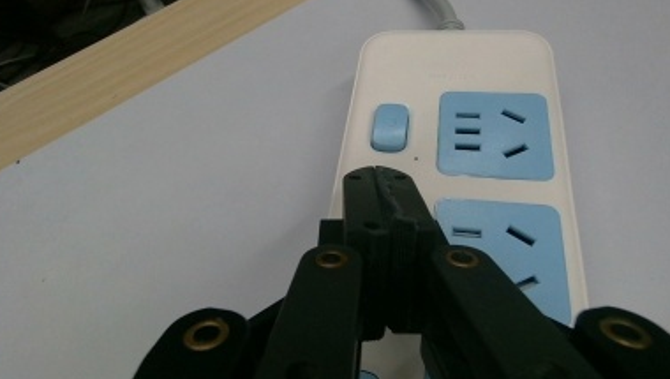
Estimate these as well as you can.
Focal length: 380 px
Compute the depth of the power strip located at (x=454, y=66) in camera coordinates.
From the look of it, the power strip located at (x=454, y=66) is 14.0 cm from the camera.
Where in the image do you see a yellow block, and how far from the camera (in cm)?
This photo doesn't show any yellow block.
How far from the camera would you say the blue rocker switch is?
The blue rocker switch lies at roughly 12.8 cm from the camera.
From the camera, how far is the surface at (x=376, y=154)?
The surface at (x=376, y=154) lies at roughly 12.6 cm from the camera.
